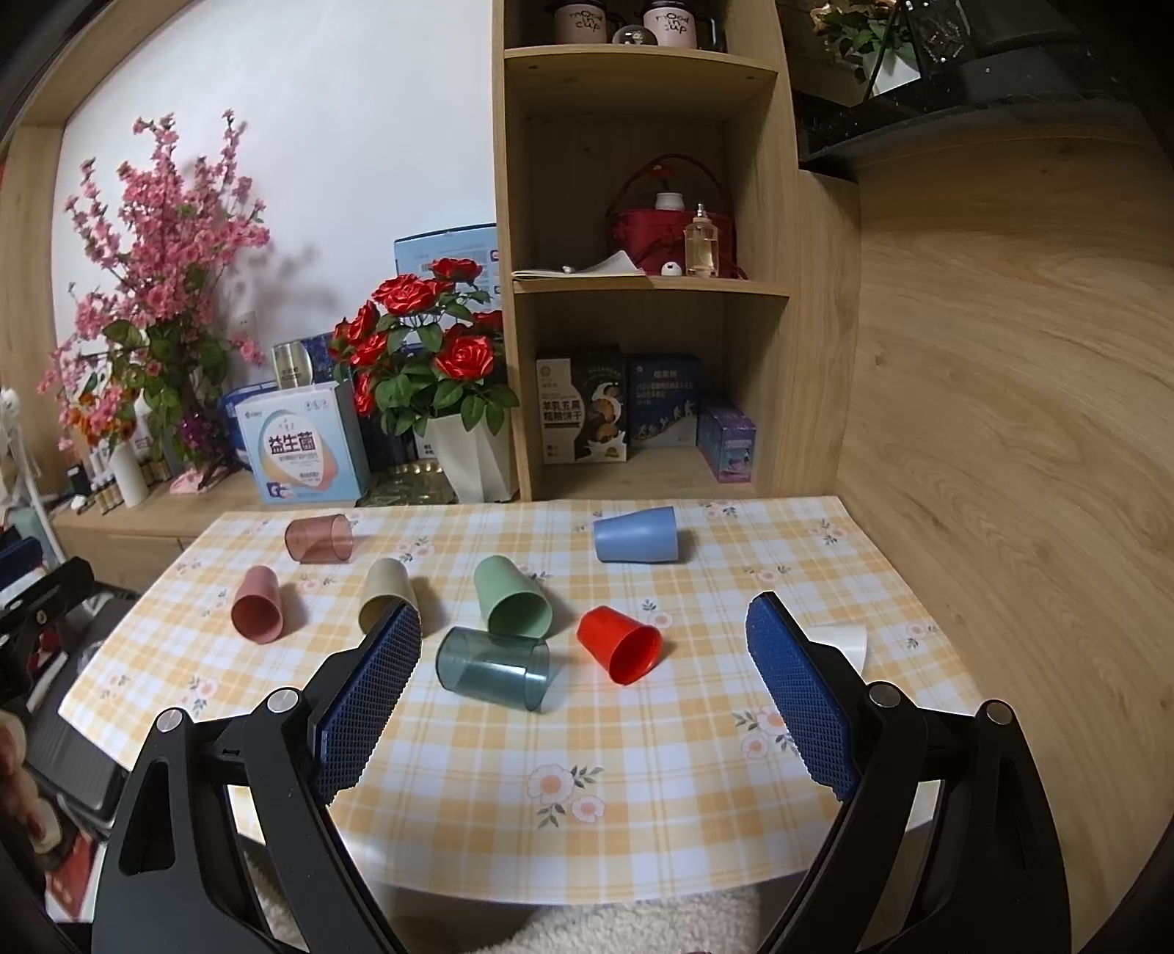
**Question:** Would you mind estimating how wide the red cup at column 621, row 644 is in centimetres?
**Answer:** About 5.7 cm

**Question:** Which object, the red cup at column 621, row 644 or the yellow checked tablecloth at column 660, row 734, has more distance to the camera?
**Answer:** The red cup

**Question:** How much distance separates the camera from the blue cup at column 636, row 533 in centimetres?
**Answer:** About 56.9 cm

